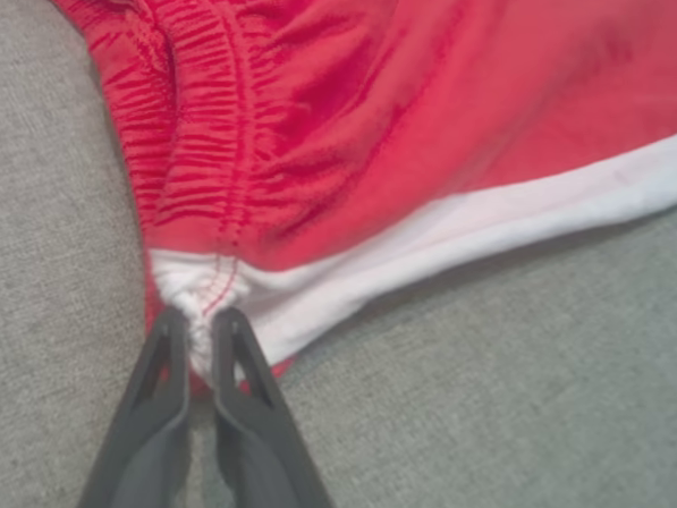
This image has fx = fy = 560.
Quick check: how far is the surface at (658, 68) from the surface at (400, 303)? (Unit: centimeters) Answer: 15.1
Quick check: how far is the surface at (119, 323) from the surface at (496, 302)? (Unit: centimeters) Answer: 9.2
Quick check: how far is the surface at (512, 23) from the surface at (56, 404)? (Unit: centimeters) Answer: 18.2
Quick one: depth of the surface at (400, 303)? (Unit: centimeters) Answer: 14.0
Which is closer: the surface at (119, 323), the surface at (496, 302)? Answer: surface at (119, 323)
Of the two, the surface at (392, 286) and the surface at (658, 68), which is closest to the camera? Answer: surface at (392, 286)
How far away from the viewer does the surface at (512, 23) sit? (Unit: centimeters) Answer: 20.1
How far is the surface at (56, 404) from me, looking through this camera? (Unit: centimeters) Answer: 9.8
